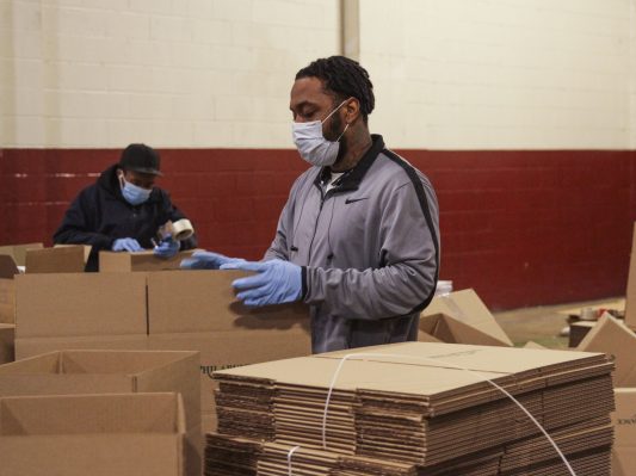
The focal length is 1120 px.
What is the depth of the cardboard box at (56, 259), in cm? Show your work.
Opposite edges: (24, 260), (86, 258)
Actual size ≈ 24.0 cm
Size in the image = √((86 - 24)² + (260 - 258)²) = 62 px
Depth = focal length × actual size / size in the image = 1120 × 24.0 / 62 = 433.5 cm
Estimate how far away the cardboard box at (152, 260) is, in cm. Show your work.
Opposite edges: (98, 258), (190, 256)
Actual size ≈ 35.1 cm
Size in the image = √((190 - 98)² + (258 - 256)²) = 92 px
Depth = focal length × actual size / size in the image = 1120 × 35.1 / 92 = 427.3 cm
